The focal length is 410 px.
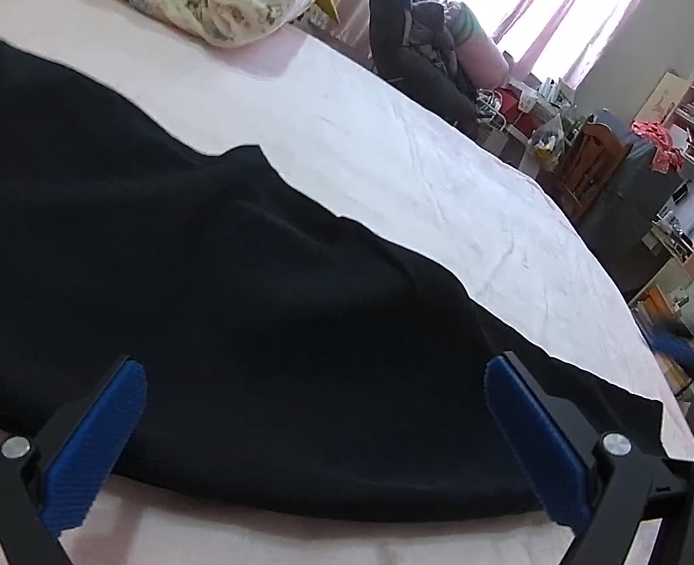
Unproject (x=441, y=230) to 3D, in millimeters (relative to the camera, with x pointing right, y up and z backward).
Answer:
(125, 67, -533)

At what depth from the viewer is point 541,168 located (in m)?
2.120

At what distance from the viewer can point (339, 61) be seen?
987 millimetres

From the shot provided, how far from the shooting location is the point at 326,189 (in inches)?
16.43

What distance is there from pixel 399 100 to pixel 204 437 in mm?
1078

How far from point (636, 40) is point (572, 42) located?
0.609m

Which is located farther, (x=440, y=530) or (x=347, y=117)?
(x=347, y=117)

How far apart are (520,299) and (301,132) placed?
1.205 ft

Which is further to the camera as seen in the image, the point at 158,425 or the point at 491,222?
the point at 491,222

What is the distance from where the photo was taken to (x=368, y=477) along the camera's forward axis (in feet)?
0.572

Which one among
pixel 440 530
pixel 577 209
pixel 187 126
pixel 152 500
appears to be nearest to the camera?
pixel 152 500

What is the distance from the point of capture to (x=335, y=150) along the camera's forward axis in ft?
1.677

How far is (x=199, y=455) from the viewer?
138mm

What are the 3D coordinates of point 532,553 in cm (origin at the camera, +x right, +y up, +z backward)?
(12.5, -18.2, -21.1)

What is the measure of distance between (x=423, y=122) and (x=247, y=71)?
0.592 m

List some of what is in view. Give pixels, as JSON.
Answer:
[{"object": "black cloth pants", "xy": [104, 222]}, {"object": "pale pink bed sheet", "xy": [387, 141]}]

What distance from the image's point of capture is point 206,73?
45.2 centimetres

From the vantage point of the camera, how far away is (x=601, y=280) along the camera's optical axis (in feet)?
3.080
